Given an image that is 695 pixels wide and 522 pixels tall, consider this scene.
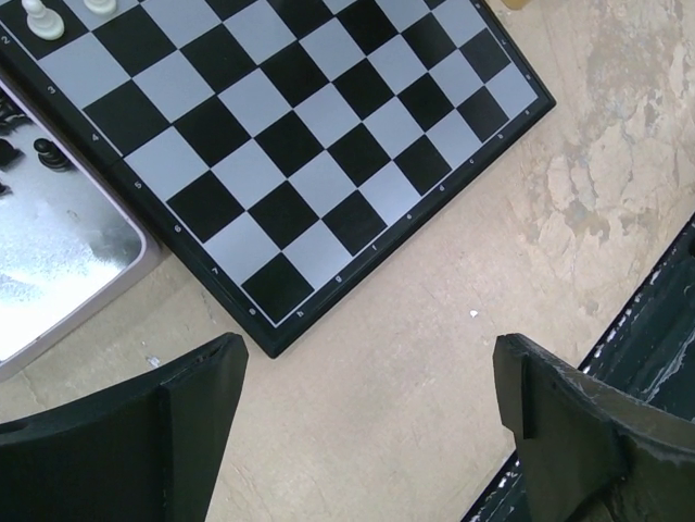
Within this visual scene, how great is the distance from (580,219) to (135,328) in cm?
33.0

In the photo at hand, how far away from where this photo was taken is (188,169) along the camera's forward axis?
0.28 metres

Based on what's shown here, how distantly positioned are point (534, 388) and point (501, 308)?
239 mm

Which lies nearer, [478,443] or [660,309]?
[478,443]

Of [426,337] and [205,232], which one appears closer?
[205,232]

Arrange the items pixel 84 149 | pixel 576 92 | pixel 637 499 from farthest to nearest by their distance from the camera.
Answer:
pixel 576 92, pixel 84 149, pixel 637 499

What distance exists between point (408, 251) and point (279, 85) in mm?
136

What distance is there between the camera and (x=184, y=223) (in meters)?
0.28

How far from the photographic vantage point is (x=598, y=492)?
75 millimetres

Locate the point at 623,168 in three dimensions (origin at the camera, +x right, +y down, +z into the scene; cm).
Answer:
(23.7, -8.0, 37.6)

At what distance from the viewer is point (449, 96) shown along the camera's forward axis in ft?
1.06

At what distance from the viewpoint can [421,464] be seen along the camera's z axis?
0.32 metres

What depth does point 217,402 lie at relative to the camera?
0.13 m

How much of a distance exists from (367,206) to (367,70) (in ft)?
0.30

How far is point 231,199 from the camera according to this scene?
28.6 centimetres

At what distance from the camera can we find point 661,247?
38.0 centimetres

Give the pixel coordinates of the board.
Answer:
(290, 162)

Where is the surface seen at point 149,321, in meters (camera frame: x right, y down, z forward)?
(-0.115, 0.035, 0.287)
